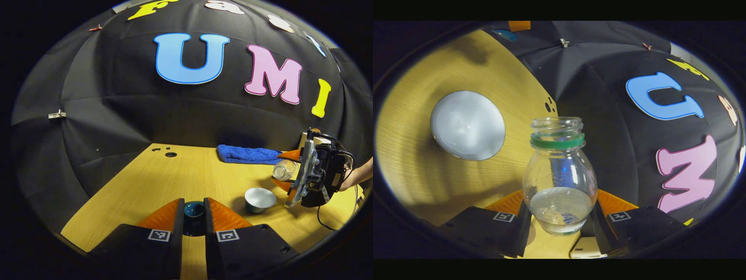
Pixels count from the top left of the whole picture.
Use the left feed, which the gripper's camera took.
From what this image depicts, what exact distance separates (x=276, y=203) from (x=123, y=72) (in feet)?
2.668

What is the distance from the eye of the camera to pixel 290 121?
19.59 inches

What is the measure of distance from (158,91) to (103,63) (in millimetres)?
383

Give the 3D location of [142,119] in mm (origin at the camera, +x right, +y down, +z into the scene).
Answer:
(-224, -119, 583)

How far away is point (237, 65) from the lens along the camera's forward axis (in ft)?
1.360

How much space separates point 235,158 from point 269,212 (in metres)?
0.328

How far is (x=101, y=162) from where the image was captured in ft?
1.752

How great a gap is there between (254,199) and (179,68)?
1.871 feet

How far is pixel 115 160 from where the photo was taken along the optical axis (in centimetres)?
58.6

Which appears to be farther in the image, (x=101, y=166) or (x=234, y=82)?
(x=101, y=166)

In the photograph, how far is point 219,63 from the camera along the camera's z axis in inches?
16.38

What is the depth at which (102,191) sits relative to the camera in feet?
0.890

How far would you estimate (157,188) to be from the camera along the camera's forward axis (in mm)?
323

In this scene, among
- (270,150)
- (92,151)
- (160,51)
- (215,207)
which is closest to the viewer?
(215,207)

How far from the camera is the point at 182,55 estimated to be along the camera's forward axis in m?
0.406

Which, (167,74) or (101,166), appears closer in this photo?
(167,74)

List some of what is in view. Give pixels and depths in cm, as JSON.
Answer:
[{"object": "blue towel", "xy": [246, 153], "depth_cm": 56.5}, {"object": "teacup lid", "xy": [194, 210], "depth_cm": 11.8}, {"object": "table", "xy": [183, 175], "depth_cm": 40.3}]

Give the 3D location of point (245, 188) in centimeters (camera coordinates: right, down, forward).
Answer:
(18.2, 16.9, 32.3)
